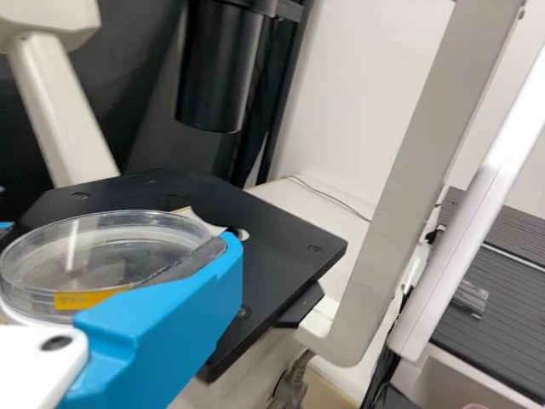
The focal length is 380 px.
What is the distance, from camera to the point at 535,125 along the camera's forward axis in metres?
0.225

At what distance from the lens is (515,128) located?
230 millimetres

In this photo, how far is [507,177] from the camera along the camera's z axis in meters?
0.232

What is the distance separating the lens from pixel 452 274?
0.240 metres

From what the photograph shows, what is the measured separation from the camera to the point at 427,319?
243 mm

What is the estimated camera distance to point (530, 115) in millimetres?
226

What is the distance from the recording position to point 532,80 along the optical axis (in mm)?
228
